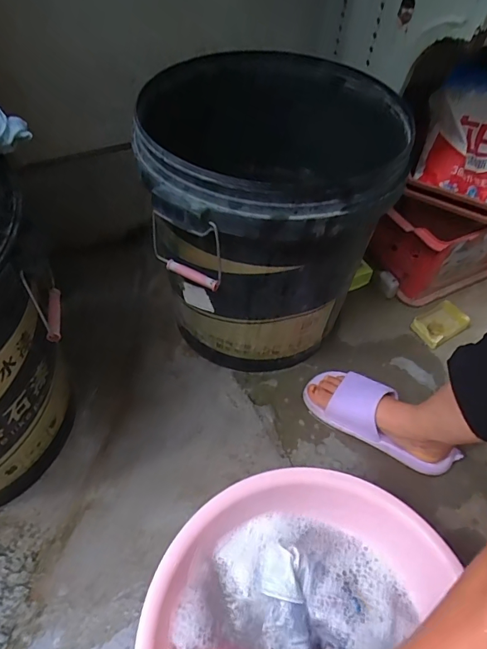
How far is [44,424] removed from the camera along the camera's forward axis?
0.603 metres

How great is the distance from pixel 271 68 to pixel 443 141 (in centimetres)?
40.2

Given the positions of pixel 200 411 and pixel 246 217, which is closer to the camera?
pixel 246 217

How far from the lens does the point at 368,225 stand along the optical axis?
0.536 m

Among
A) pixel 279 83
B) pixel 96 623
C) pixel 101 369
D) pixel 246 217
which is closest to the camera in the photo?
pixel 246 217

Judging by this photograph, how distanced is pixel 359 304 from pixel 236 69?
48.6cm

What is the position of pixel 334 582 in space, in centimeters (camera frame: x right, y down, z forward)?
(11.4, 32.5, 54.1)

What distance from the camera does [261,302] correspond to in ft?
2.016

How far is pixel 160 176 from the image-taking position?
51.0 centimetres

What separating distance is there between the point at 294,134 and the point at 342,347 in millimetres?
397

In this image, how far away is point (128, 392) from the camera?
767 mm

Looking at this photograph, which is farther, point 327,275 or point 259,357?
point 259,357

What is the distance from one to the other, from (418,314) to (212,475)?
20.74 inches

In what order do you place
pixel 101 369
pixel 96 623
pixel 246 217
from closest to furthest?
pixel 246 217 < pixel 96 623 < pixel 101 369

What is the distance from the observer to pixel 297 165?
2.715ft

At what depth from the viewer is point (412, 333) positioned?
0.861 meters

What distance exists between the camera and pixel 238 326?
0.671m

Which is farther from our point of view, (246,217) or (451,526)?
(451,526)

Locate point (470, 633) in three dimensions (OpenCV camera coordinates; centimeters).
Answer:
(17.8, 24.3, 33.8)

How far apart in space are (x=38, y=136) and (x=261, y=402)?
610 millimetres

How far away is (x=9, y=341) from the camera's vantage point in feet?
1.565

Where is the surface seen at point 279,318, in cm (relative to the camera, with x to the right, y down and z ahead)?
(5.5, -1.0, 65.0)

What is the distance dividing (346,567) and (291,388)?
0.298 meters
